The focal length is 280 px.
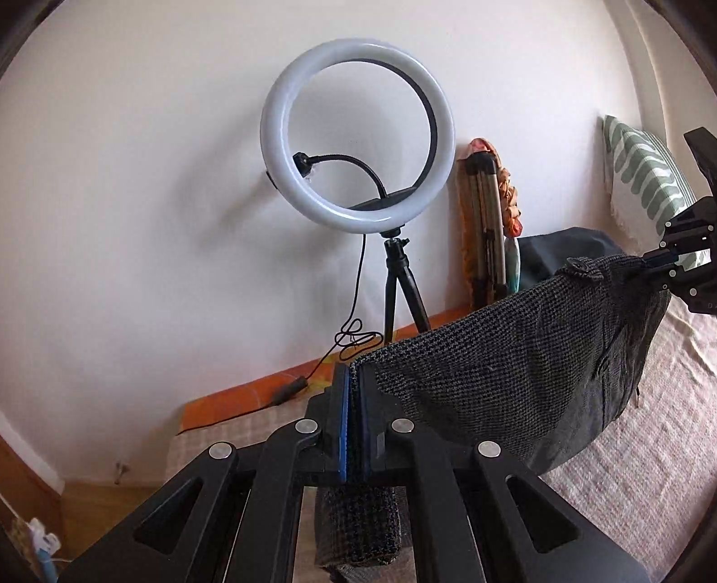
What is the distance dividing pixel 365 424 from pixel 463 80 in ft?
1.660

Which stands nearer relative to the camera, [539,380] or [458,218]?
[539,380]

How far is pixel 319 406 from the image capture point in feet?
0.304

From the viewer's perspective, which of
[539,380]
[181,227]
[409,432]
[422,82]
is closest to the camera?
[409,432]

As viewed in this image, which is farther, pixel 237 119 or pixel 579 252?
pixel 579 252

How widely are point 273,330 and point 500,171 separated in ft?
1.484

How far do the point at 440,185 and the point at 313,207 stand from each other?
0.552ft

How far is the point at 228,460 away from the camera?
0.200 ft

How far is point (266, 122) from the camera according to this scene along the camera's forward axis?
225 mm

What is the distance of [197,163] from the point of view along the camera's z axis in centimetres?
31.0

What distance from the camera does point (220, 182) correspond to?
0.332 meters

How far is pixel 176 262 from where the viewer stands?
35.8cm

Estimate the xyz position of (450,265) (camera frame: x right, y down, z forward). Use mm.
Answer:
(168, -49, 485)

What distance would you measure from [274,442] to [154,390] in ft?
1.827

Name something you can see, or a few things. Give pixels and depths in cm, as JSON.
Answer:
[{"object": "pants", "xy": [517, 360], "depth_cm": 14.4}]

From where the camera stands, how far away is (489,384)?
0.138 metres

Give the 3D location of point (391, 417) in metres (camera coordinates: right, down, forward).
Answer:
(0.011, 0.042, 0.086)

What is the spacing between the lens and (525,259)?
18.74 inches
